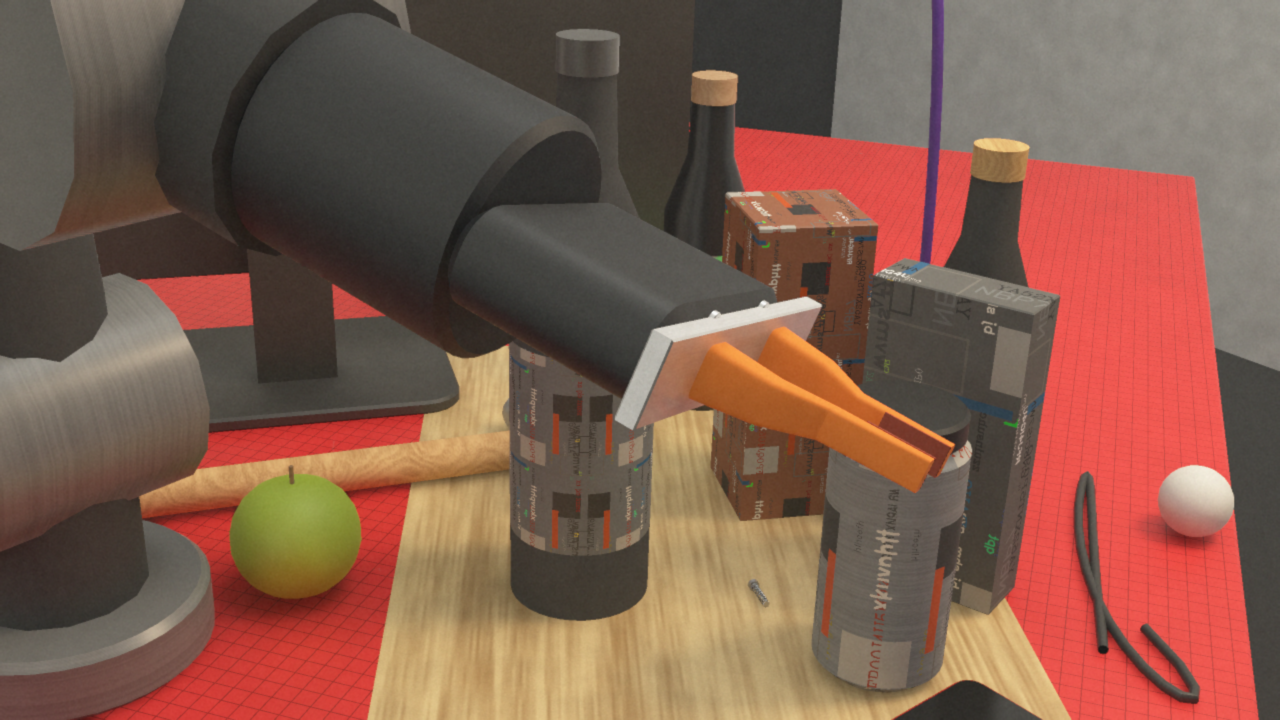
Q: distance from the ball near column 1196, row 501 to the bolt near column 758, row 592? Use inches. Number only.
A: 10.7
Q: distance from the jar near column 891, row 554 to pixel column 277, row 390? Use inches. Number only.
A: 19.4
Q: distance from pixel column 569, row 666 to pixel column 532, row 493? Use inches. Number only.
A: 3.5
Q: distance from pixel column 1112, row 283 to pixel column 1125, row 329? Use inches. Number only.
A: 4.6
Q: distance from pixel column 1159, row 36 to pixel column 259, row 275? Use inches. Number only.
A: 109.4
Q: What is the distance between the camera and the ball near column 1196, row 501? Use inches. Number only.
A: 32.5
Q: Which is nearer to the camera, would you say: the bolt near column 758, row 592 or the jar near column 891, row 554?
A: jar
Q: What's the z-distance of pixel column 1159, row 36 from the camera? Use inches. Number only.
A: 126.9
